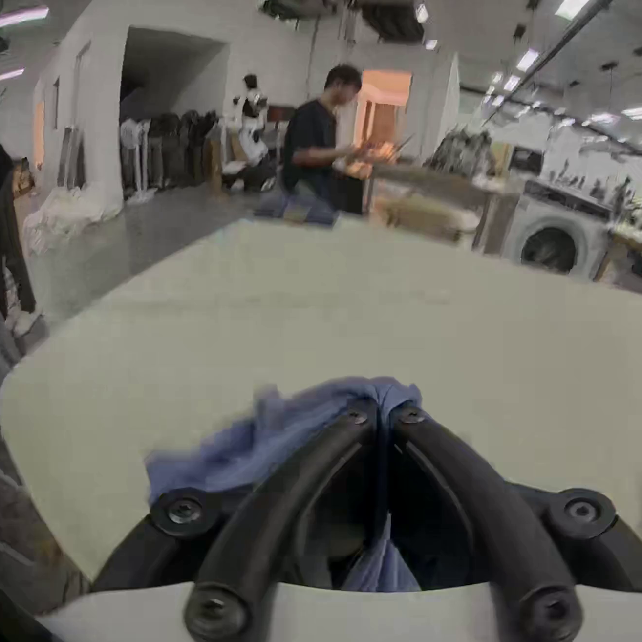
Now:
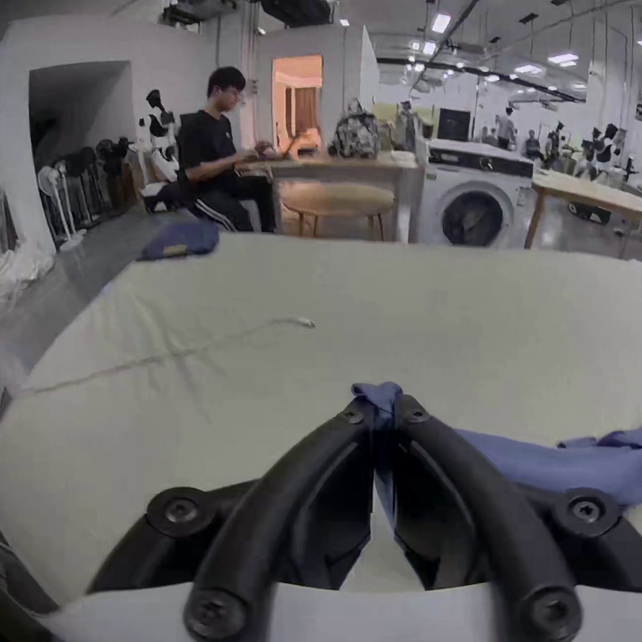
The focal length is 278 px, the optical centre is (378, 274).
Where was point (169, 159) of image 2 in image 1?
[256, 141]
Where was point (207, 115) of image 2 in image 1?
[320, 105]
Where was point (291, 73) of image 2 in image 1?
[378, 86]
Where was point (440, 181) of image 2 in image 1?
[530, 212]
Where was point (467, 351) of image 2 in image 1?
[573, 349]
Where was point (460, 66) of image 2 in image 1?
[537, 105]
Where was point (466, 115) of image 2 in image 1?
[539, 155]
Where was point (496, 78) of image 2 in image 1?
[571, 122]
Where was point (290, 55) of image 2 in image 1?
[381, 68]
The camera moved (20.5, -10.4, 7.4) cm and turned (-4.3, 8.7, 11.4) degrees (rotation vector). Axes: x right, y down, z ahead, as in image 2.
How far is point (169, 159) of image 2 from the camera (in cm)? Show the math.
Match in image 1: (256, 141)
Lens distortion: too large to triangulate
Depth ≈ 264.7 cm
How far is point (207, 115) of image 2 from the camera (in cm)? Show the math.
Match in image 1: (320, 105)
Lens distortion: too large to triangulate
Depth ≈ 119.1 cm
